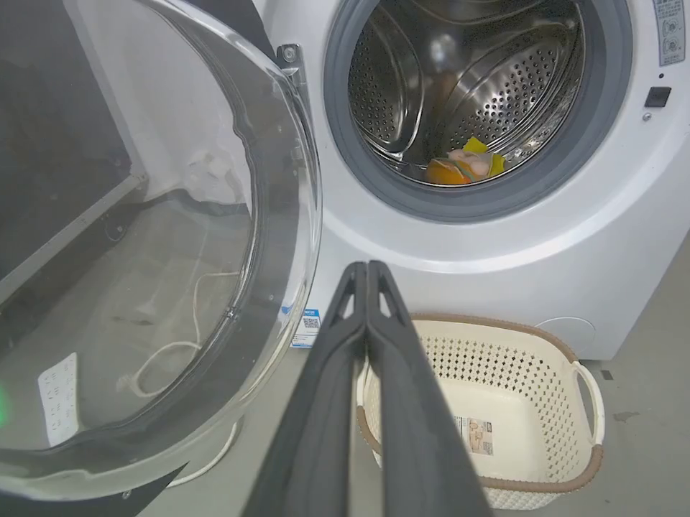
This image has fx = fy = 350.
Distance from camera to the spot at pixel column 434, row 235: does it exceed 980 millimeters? no
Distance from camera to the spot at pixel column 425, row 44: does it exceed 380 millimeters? yes
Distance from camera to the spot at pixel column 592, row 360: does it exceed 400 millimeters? yes
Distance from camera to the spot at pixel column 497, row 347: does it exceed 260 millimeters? yes
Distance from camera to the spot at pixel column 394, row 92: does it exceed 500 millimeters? yes
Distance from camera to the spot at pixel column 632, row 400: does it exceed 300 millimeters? yes
